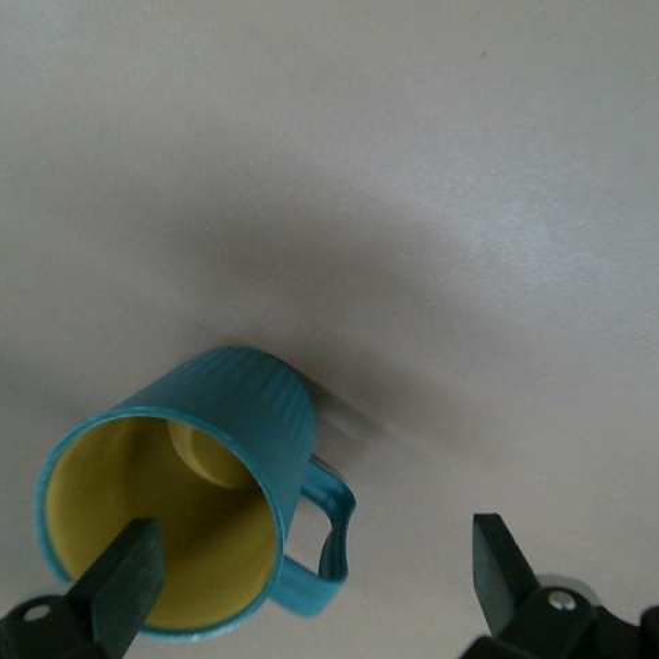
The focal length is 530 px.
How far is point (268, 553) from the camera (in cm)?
19.3
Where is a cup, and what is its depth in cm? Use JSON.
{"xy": [206, 452], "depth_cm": 25.6}
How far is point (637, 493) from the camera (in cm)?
24.8
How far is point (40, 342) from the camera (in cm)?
26.0
